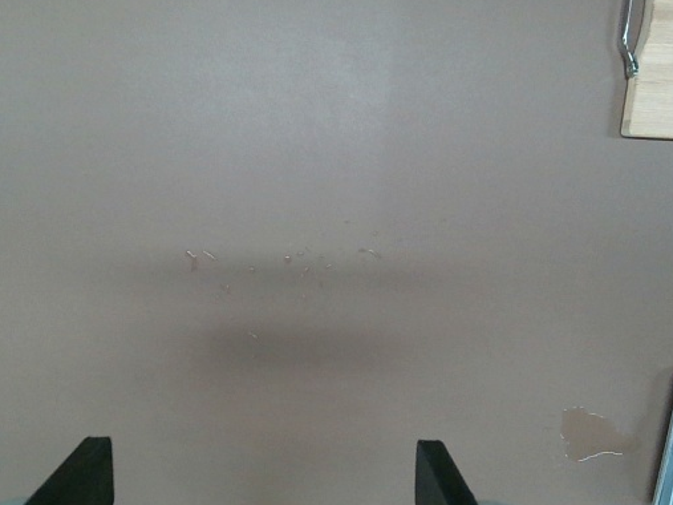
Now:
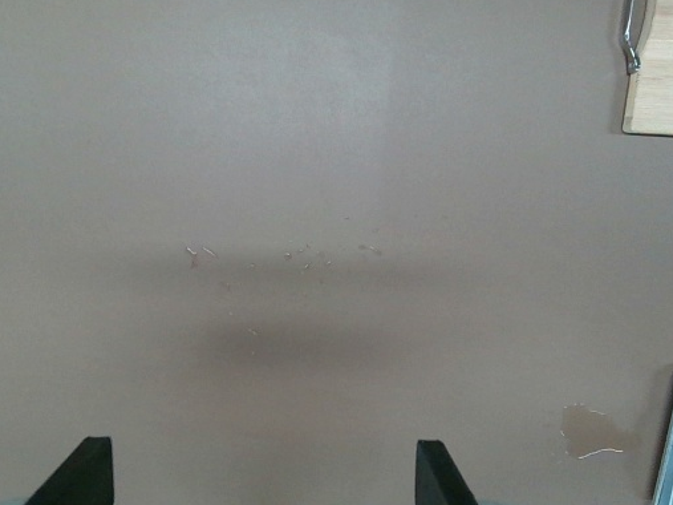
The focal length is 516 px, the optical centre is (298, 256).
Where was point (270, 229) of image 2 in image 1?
[269, 232]
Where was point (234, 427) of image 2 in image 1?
[234, 430]
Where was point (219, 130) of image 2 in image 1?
[219, 134]
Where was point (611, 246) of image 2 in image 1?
[610, 249]
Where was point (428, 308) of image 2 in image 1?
[427, 311]
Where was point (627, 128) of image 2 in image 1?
[625, 131]
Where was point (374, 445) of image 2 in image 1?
[374, 448]
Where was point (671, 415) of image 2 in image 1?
[670, 418]
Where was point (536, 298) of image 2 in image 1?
[536, 301]
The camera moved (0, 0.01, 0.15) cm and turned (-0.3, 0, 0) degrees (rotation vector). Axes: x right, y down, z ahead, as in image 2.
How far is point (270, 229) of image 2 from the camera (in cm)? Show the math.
In image 1: (269, 232)
Lens distortion: small
Without the rotation = (269, 232) rotated by (0.3, 0, 0) degrees = (269, 229)
Shift in x = 269 - 270 = -1 px, too small to triangulate
Depth by eye ≈ 56.5 cm
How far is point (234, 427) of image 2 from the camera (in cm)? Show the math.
In image 1: (234, 430)
Lens distortion: small
Without the rotation = (234, 430) rotated by (0.3, 0, 0) degrees = (234, 427)
Shift in x = 234 - 234 = 0 px, too small to triangulate
Depth by eye ≈ 61.1 cm
